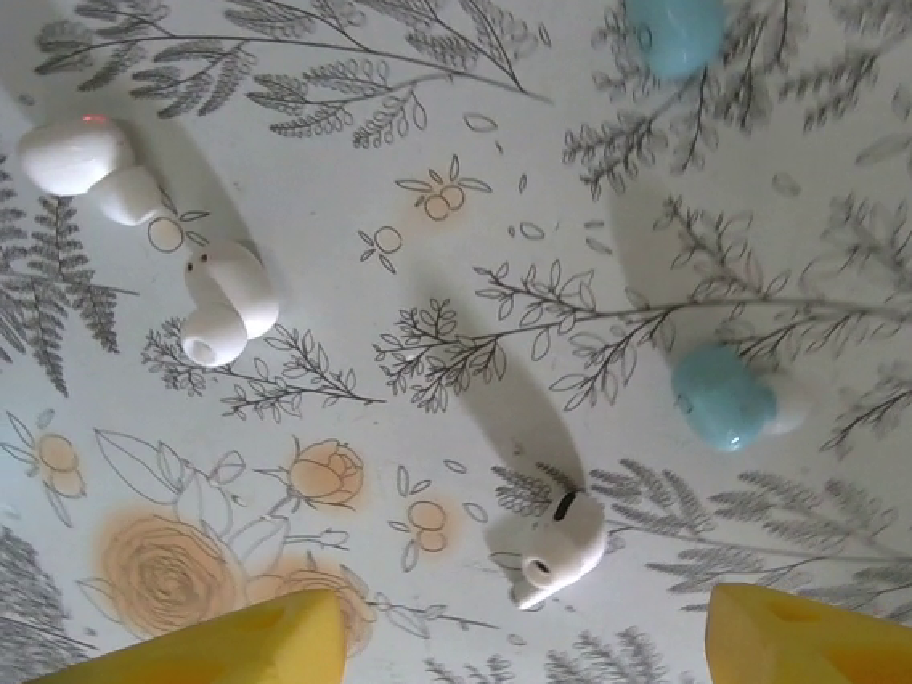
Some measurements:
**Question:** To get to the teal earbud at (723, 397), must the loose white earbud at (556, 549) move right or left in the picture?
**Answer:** Right.

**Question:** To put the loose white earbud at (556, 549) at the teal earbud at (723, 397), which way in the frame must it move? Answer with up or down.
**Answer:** Up.

